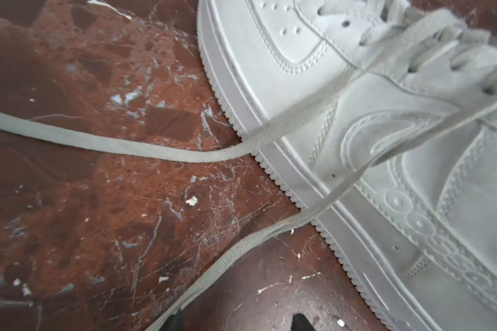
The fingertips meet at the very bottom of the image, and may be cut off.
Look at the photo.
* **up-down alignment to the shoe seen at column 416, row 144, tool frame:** up by 6.0cm
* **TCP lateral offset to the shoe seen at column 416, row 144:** right by 7.2cm
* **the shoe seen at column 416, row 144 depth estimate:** 9.6cm
